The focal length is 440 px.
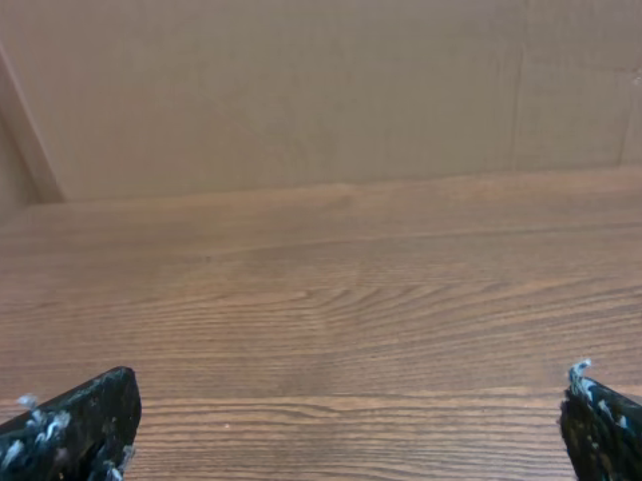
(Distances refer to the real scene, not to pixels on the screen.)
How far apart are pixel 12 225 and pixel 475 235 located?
0.639 metres

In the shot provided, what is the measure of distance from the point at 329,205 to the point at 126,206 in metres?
0.308

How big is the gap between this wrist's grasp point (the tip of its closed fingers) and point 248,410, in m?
0.232

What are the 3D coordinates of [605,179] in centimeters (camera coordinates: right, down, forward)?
(36.0, -7.7, 51.9)

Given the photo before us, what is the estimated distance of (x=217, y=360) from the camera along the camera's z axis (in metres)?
0.352

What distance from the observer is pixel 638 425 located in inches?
2.65

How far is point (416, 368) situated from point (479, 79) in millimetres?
395

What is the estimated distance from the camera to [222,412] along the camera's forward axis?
0.307 m

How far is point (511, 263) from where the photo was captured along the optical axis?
1.315ft

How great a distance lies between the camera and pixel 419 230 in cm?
47.8

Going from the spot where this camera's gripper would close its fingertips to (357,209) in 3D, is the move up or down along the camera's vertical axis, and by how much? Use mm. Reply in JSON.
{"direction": "up", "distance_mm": 73}

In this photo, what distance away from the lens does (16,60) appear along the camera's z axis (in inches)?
23.89

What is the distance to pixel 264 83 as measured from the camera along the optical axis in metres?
0.576

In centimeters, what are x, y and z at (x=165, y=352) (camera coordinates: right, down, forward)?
(-12.8, 9.2, 37.0)

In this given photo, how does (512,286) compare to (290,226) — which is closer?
(512,286)

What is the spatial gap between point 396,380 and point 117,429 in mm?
243

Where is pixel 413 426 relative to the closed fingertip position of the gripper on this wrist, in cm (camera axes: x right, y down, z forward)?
(5.2, 8.4, 17.6)

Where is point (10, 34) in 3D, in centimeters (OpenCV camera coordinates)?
(-39.8, -26.6, 59.0)

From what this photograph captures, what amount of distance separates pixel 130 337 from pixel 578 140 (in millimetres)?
579

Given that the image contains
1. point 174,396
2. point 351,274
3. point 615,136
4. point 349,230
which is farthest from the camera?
point 615,136

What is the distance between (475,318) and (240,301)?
0.700ft

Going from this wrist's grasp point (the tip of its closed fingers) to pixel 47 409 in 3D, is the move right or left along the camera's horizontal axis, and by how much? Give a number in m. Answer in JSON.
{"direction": "left", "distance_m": 0.052}

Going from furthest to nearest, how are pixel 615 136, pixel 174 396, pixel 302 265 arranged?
1. pixel 615 136
2. pixel 302 265
3. pixel 174 396

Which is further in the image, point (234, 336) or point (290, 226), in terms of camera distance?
point (290, 226)

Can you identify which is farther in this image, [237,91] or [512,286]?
[237,91]

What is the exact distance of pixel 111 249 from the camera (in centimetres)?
54.5

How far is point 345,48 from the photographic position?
1.773 feet
